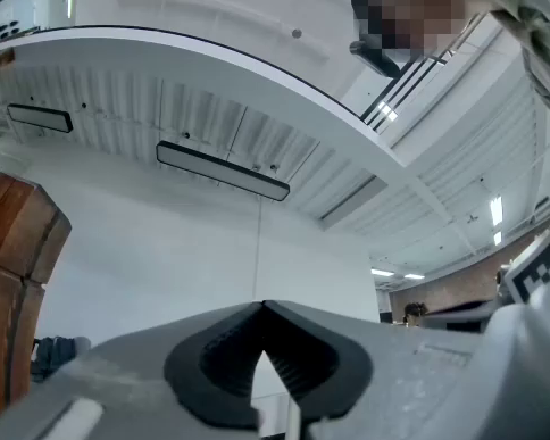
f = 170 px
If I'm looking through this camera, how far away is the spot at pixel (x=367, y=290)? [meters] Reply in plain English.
Approximately 2.34 metres.
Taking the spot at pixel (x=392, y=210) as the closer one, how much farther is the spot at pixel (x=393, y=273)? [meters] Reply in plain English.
Roughly 1.51 metres.
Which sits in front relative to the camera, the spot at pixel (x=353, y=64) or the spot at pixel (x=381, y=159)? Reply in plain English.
The spot at pixel (x=381, y=159) is closest.
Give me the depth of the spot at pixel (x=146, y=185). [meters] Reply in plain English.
Somewhere near 1.49 metres.
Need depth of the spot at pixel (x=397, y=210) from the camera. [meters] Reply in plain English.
Somewhere near 2.33 metres.
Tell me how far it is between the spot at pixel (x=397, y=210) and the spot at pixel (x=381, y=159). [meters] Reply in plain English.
Looks like 1.41 metres.
